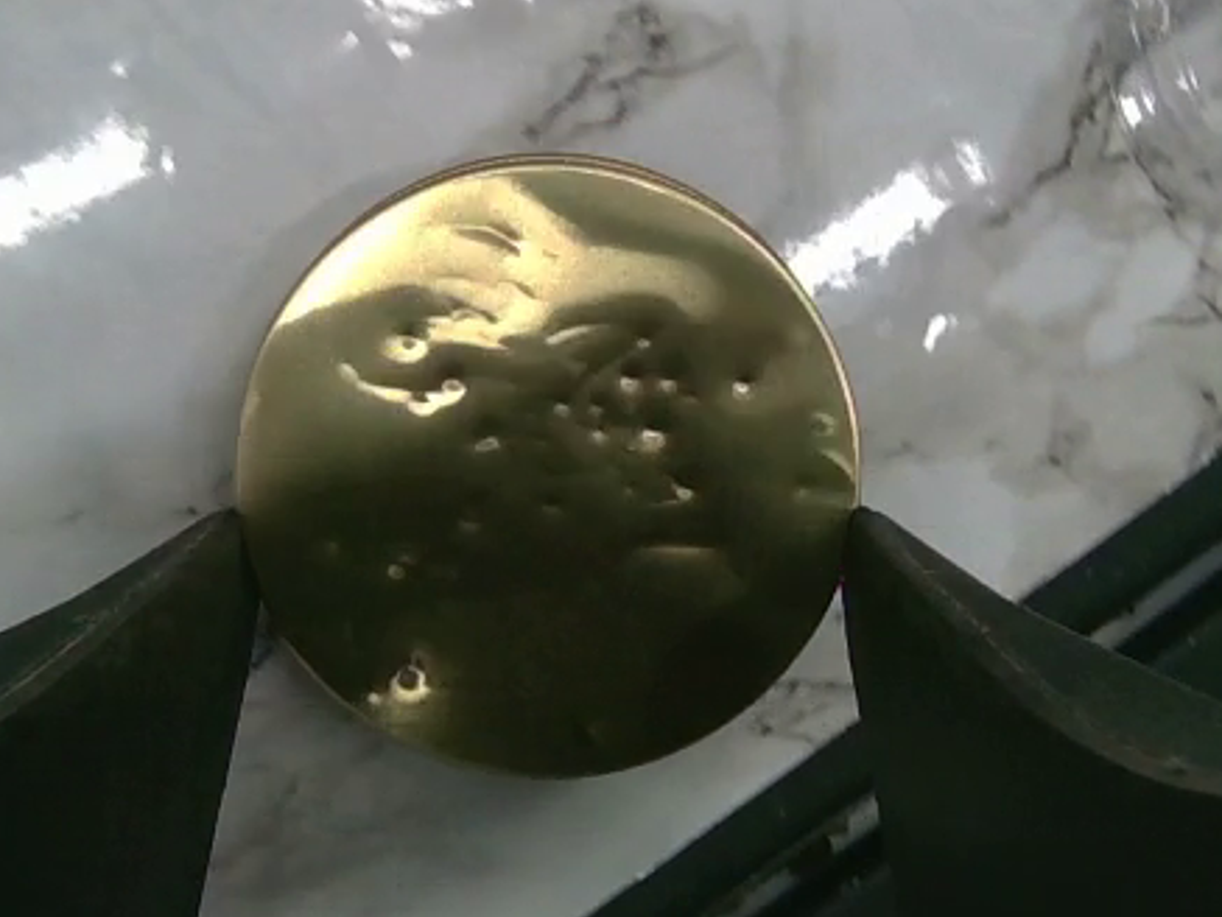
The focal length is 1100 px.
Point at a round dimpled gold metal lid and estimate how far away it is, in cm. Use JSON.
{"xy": [552, 434], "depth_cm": 14.2}
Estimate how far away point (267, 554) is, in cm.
14.0
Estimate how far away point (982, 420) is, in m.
0.18
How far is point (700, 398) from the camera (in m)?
0.14
